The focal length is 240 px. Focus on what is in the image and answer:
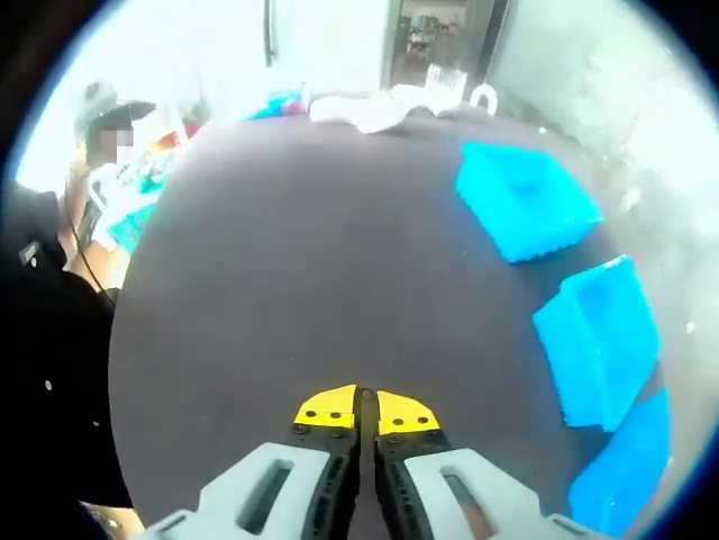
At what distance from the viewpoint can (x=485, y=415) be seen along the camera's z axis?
0.129 meters

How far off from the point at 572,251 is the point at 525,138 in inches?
12.51

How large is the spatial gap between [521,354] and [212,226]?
0.958 feet

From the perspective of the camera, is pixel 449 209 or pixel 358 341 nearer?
pixel 358 341

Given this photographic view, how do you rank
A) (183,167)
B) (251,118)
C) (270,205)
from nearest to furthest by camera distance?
(270,205), (183,167), (251,118)

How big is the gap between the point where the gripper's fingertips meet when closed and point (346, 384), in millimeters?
31

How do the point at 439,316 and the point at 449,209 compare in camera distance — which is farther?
the point at 449,209

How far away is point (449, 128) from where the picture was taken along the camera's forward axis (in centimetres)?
32.6

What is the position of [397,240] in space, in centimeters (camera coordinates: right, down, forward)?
(2.0, -3.0, 19.4)

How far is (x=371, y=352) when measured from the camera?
0.485ft

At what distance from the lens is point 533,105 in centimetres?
34.3

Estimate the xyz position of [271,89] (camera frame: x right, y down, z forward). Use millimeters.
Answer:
(-163, -303, 269)

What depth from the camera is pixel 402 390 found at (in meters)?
0.137

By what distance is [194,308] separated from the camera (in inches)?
5.80

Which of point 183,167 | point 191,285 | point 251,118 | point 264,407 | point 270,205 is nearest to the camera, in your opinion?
point 264,407

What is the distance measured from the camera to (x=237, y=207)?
0.200 m

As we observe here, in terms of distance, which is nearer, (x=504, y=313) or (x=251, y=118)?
(x=504, y=313)

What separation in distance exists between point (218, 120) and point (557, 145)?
0.742m

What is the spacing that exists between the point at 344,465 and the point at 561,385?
7.05 inches

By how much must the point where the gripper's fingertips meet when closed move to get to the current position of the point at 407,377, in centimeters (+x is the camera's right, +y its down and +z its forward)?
(1.1, 0.8, 1.4)

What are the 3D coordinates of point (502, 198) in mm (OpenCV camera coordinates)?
(112, -68, 176)

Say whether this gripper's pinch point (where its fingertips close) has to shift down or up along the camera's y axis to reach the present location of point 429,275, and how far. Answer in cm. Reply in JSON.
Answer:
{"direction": "up", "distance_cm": 5.7}

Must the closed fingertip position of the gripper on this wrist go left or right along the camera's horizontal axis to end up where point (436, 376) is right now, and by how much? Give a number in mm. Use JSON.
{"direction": "right", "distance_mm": 31}

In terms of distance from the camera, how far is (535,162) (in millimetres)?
230

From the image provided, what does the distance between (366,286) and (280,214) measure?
10.5 cm

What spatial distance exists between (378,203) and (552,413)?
0.243 m

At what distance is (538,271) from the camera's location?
0.635 feet
